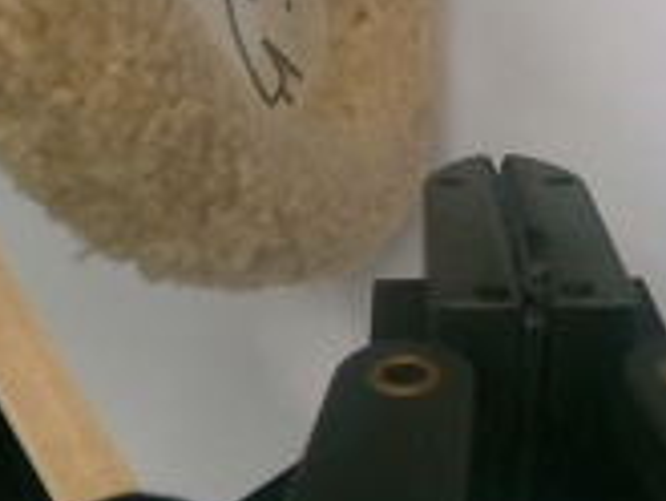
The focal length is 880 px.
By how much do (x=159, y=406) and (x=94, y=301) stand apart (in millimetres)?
29

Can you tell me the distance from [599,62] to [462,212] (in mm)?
113

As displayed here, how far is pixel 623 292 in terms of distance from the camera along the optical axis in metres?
0.08

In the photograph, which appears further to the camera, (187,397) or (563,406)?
(187,397)

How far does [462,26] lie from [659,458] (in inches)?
6.33

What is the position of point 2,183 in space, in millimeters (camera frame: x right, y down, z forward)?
(-79, -17, 219)

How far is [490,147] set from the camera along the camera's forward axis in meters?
0.20

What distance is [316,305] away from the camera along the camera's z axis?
0.630 ft

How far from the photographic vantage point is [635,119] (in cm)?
19.2

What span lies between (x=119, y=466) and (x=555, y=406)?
0.428 feet

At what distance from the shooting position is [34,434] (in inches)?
7.99

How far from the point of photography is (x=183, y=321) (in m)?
0.20

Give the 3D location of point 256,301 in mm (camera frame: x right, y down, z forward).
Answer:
(-16, 11, 195)

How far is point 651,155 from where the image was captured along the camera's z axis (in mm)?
188

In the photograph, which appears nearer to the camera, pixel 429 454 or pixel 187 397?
pixel 429 454

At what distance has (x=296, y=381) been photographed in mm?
188

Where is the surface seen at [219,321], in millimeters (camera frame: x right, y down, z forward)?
(-24, 15, 195)

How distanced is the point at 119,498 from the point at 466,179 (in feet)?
0.23

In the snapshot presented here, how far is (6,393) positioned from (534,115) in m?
0.14

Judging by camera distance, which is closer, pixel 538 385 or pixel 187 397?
pixel 538 385

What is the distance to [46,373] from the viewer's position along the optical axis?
8.01 inches
